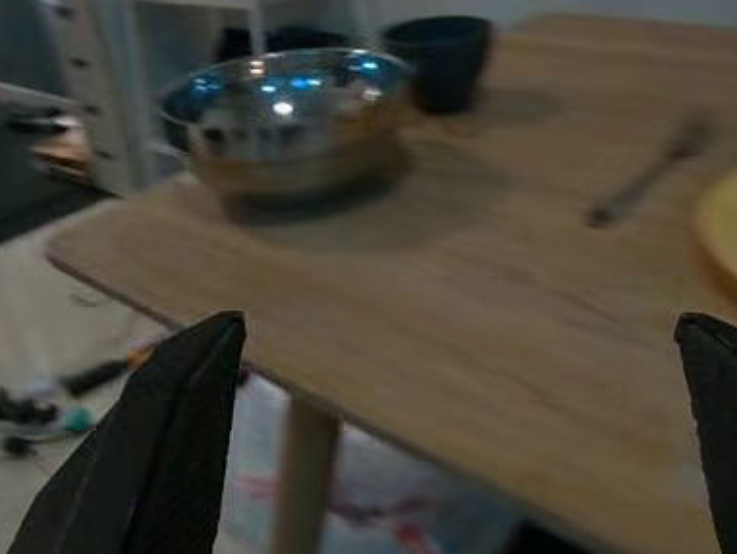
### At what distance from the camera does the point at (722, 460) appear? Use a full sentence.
The point at (722, 460) appears at a camera distance of 9.5 centimetres.

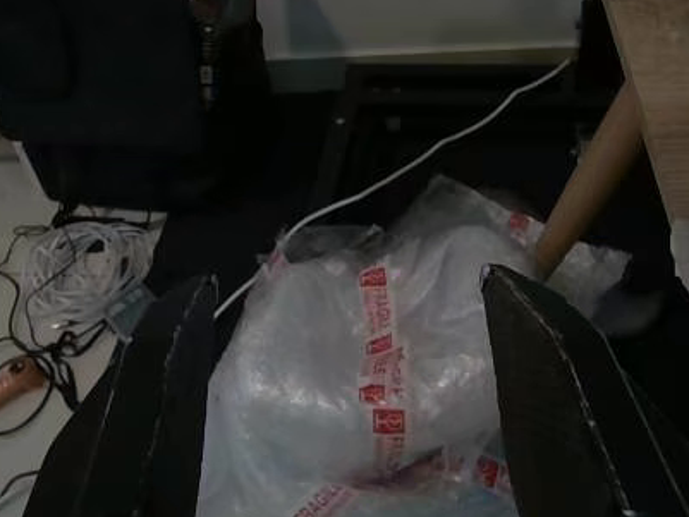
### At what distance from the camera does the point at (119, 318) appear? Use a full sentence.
The point at (119, 318) appears at a camera distance of 100.1 centimetres.

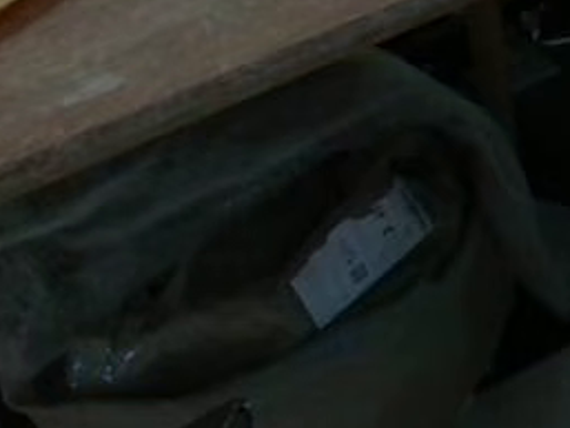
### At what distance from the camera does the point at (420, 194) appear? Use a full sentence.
The point at (420, 194) appears at a camera distance of 73.6 centimetres.

